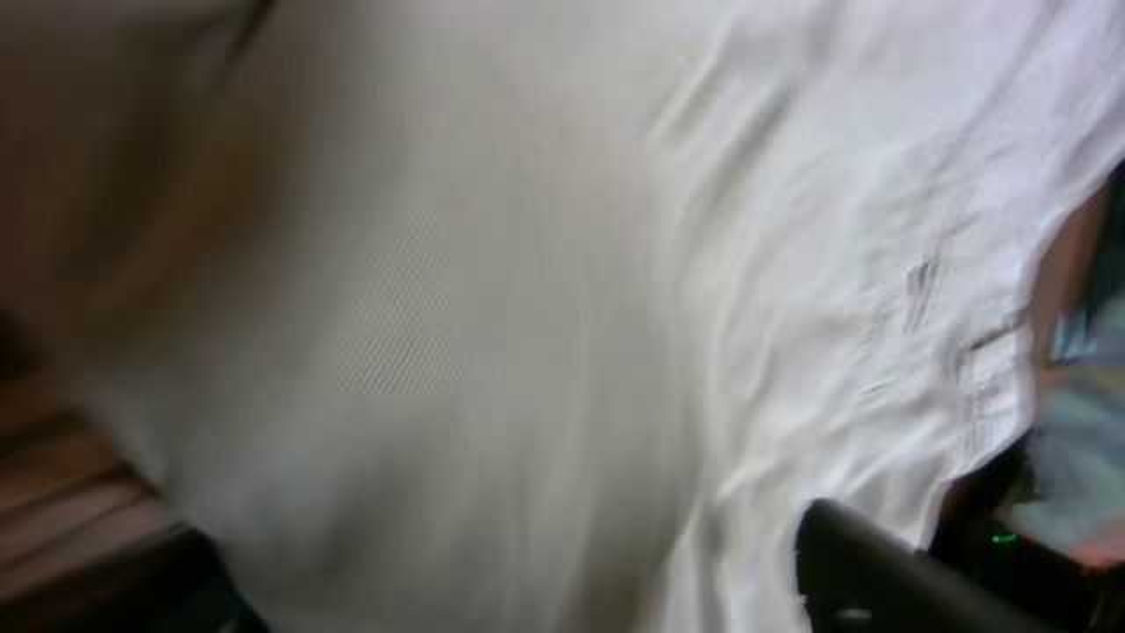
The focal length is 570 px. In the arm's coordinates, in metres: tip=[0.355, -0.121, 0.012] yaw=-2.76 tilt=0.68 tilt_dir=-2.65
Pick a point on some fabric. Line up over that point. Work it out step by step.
Fabric: at (559, 298)
Spot straight below the gripper: (475, 446)
Offset right in the picture ~ 0.022 m
Offset up in the picture ~ 0.027 m
Picture right, in the arm's axes = (cos(yaw), sin(yaw)) = (cos(-2.76), sin(-2.76)) = (-0.928, -0.372)
Picture up, in the arm's axes = (-sin(yaw), cos(yaw)) = (0.372, -0.928)
Move = offset right * picture right + offset up * picture up = 0.022 * (-0.928, -0.372) + 0.027 * (0.372, -0.928) = (-0.010, -0.033) m
New position = tip + move = (0.355, -0.121) + (-0.010, -0.033) = (0.345, -0.154) m
Length of the move = sqrt((-0.010)**2 + (-0.033)**2) = 0.034 m
Lined up already (within 0.02 m)? 0.034 >= 0.02, so no
